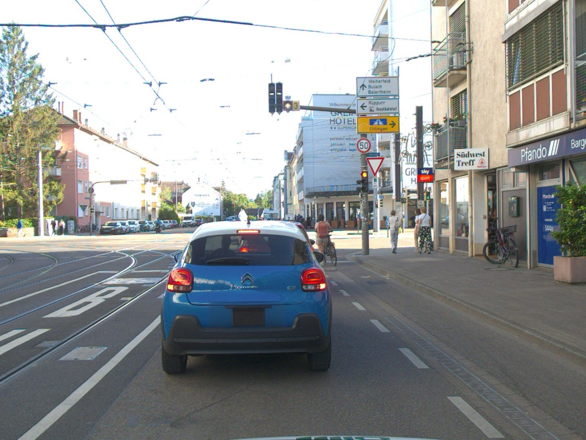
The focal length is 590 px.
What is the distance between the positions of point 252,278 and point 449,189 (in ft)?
55.3

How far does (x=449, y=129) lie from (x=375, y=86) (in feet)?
16.2

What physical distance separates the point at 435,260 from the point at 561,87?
699 centimetres

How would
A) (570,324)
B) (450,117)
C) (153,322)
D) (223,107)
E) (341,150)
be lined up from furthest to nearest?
(341,150)
(223,107)
(450,117)
(153,322)
(570,324)

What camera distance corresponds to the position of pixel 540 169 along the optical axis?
47.5 ft

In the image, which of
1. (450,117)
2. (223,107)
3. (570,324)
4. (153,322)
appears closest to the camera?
(570,324)

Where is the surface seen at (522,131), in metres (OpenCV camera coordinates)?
(5.41, -1.99, 13.74)

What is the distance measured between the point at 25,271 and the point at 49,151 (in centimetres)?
4650

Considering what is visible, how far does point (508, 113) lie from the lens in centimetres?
1448

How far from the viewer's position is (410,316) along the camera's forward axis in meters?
9.45

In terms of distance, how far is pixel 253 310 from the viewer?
5.56 m

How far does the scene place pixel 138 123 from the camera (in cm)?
5121

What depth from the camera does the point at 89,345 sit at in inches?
290

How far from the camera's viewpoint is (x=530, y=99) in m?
13.4

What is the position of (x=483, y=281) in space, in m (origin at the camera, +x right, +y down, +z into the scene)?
(4.05, 1.24, 12.43)

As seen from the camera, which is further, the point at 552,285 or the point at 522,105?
the point at 522,105

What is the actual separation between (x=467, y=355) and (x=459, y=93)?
15.6m

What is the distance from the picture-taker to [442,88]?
2191 cm

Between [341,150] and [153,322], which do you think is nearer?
[153,322]

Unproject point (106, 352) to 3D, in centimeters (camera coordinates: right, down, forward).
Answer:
(-219, 148, 703)

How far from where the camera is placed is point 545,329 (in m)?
7.44

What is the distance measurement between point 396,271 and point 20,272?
11012 millimetres

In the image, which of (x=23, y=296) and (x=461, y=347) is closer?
(x=461, y=347)
